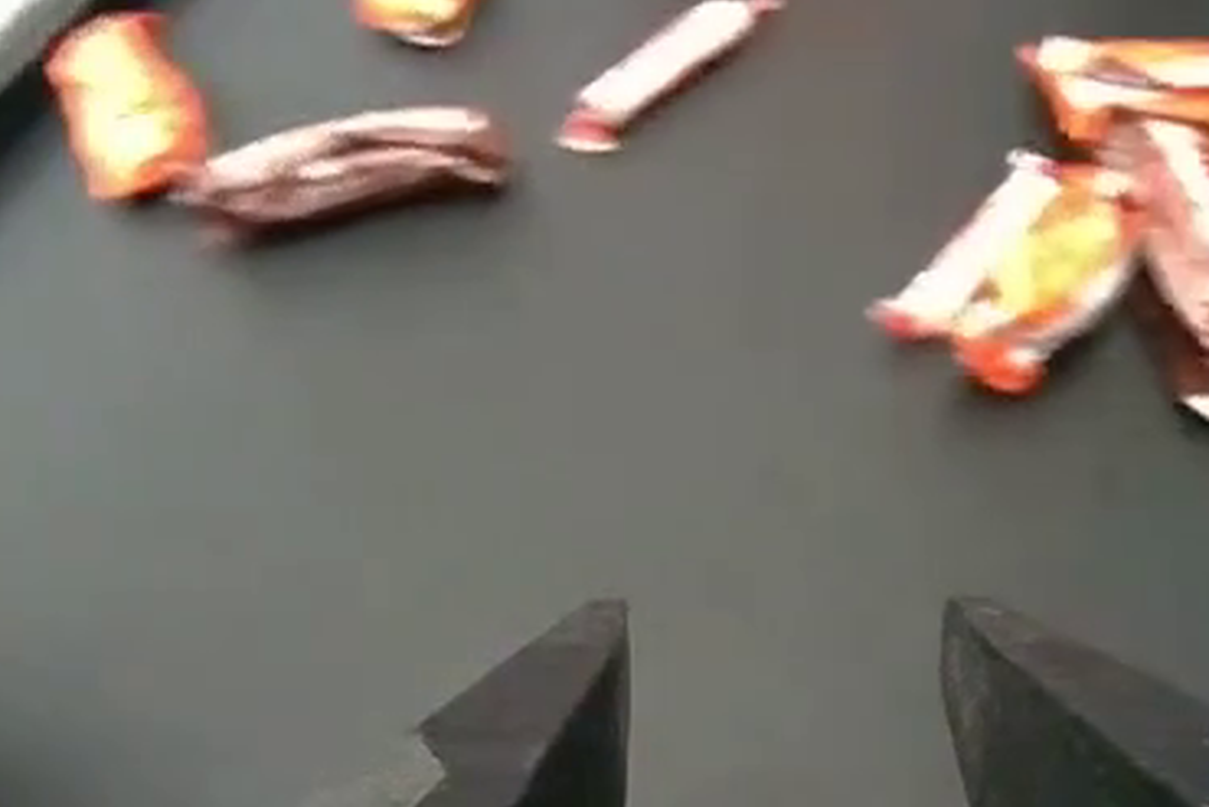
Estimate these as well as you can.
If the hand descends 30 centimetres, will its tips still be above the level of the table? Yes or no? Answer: no
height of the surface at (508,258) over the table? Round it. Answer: 0 centimetres
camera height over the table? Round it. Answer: 25 centimetres
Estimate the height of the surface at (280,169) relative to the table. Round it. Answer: 2 centimetres
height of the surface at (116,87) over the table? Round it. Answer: 2 centimetres
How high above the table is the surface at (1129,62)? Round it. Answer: 2 centimetres
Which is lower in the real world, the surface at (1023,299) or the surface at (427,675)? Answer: the surface at (427,675)
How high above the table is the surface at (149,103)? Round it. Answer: 2 centimetres
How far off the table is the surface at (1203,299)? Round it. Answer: 2 centimetres
